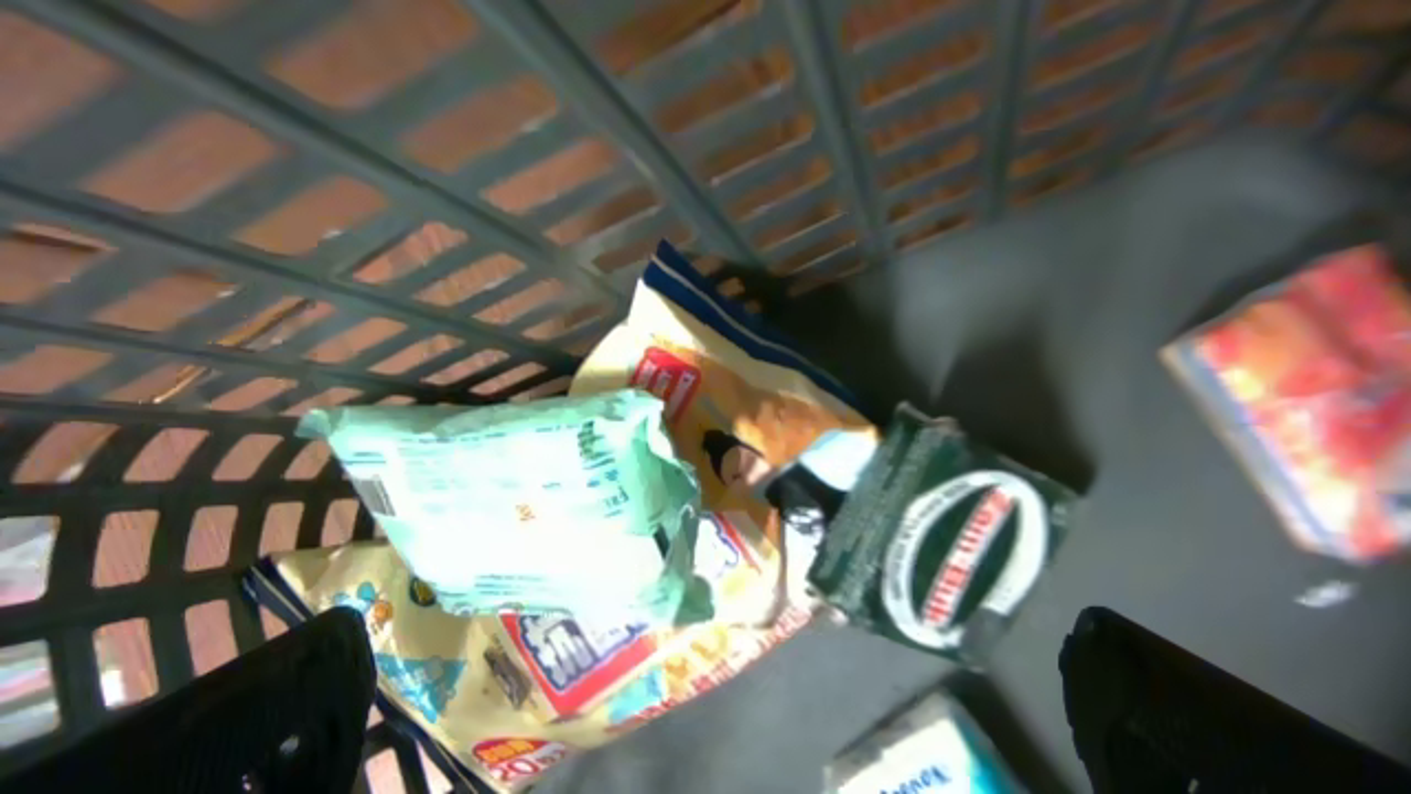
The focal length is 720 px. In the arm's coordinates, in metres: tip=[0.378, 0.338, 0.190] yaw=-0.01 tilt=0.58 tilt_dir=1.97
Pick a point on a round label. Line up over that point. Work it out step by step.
Round label: at (949, 541)
Spot straight below the gripper: (812, 541)
Offset right in the picture ~ 0.039 m
Offset up in the picture ~ 0.001 m
Picture right, in the arm's axes = (cos(yaw), sin(yaw)) = (cos(-0.01), sin(-0.01)) = (1.000, -0.010)
Picture up, in the arm's axes = (-sin(yaw), cos(yaw)) = (0.010, 1.000)
Move = offset right * picture right + offset up * picture up = 0.039 * (1.000, -0.010) + 0.001 * (0.010, 1.000) = (0.039, 0.001) m
Target = tip + move = (0.378, 0.338) + (0.039, 0.001) = (0.417, 0.339) m
Distance to move = sqrt(0.039**2 + 0.001**2) = 0.039 m
Already lined up (within 0.02 m)? 0.039 >= 0.02, so no
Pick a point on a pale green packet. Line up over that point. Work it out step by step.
Pale green packet: at (519, 497)
Spot straight below the gripper: (812, 541)
Offset right in the picture ~ -0.067 m
Offset up in the picture ~ 0.014 m
Picture right, in the arm's axes = (cos(yaw), sin(yaw)) = (cos(-0.01), sin(-0.01)) = (1.000, -0.010)
Picture up, in the arm's axes = (-sin(yaw), cos(yaw)) = (0.010, 1.000)
Move = offset right * picture right + offset up * picture up = -0.067 * (1.000, -0.010) + 0.014 * (0.010, 1.000) = (-0.067, 0.015) m
Target = tip + move = (0.378, 0.338) + (-0.067, 0.015) = (0.311, 0.353) m
Distance to move = sqrt((-0.067)**2 + 0.015**2) = 0.069 m
Already lined up (within 0.02 m)? 0.069 >= 0.02, so no
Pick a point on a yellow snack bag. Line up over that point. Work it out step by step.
Yellow snack bag: at (737, 409)
Spot straight below the gripper: (812, 541)
Offset right in the picture ~ -0.016 m
Offset up in the picture ~ 0.038 m
Picture right, in the arm's axes = (cos(yaw), sin(yaw)) = (cos(-0.01), sin(-0.01)) = (1.000, -0.010)
Picture up, in the arm's axes = (-sin(yaw), cos(yaw)) = (0.010, 1.000)
Move = offset right * picture right + offset up * picture up = -0.016 * (1.000, -0.010) + 0.038 * (0.010, 1.000) = (-0.016, 0.038) m
Target = tip + move = (0.378, 0.338) + (-0.016, 0.038) = (0.362, 0.376) m
Distance to move = sqrt((-0.016)**2 + 0.038**2) = 0.041 m
Already lined up (within 0.02 m)? 0.041 >= 0.02, so no
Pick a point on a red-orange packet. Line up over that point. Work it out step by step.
Red-orange packet: at (1312, 398)
Spot straight below the gripper: (812, 541)
Offset right in the picture ~ 0.134 m
Offset up in the picture ~ 0.042 m
Picture right, in the arm's axes = (cos(yaw), sin(yaw)) = (cos(-0.01), sin(-0.01)) = (1.000, -0.010)
Picture up, in the arm's axes = (-sin(yaw), cos(yaw)) = (0.010, 1.000)
Move = offset right * picture right + offset up * picture up = 0.134 * (1.000, -0.010) + 0.042 * (0.010, 1.000) = (0.134, 0.041) m
Target = tip + move = (0.378, 0.338) + (0.134, 0.041) = (0.512, 0.379) m
Distance to move = sqrt(0.134**2 + 0.041**2) = 0.140 m
Already lined up (within 0.02 m)? 0.140 >= 0.02, so no
